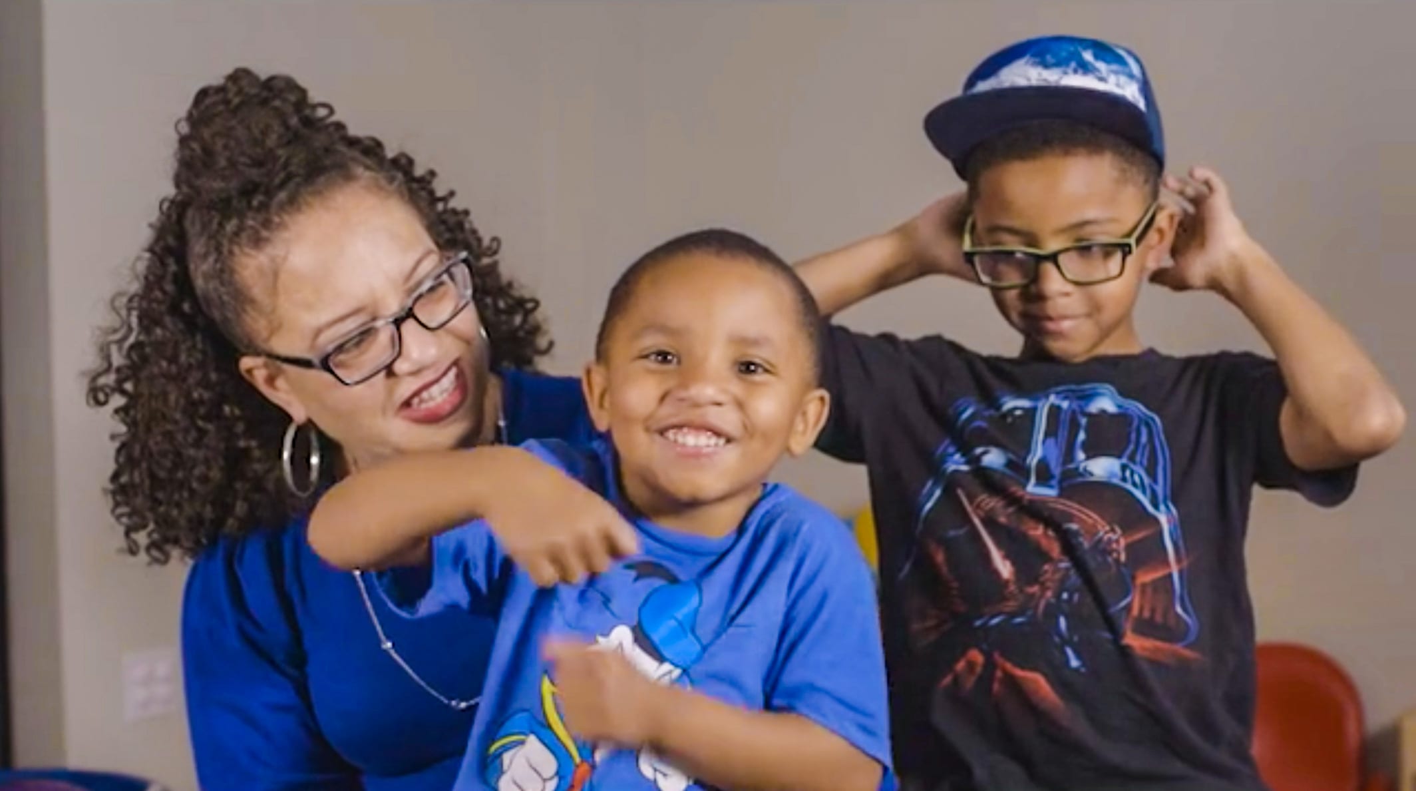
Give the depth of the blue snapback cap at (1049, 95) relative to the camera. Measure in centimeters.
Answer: 144.8 cm.
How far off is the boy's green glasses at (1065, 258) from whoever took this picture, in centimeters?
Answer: 140.7 cm.
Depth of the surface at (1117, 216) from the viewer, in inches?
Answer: 55.6 in.
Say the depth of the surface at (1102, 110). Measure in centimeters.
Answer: 144.1 cm.
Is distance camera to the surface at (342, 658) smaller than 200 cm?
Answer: Yes.
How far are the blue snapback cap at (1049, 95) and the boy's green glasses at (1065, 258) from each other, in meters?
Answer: 0.125 m.
